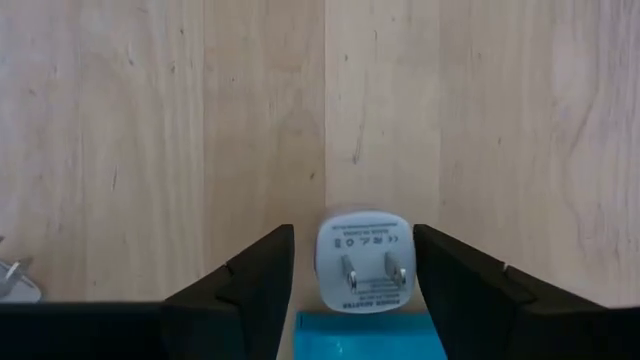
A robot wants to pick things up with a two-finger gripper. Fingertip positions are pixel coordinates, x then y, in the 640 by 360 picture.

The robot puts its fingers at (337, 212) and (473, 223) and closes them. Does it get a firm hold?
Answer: No

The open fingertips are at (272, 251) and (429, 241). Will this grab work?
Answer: Yes

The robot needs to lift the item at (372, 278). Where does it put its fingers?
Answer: [[283, 252], [417, 238]]

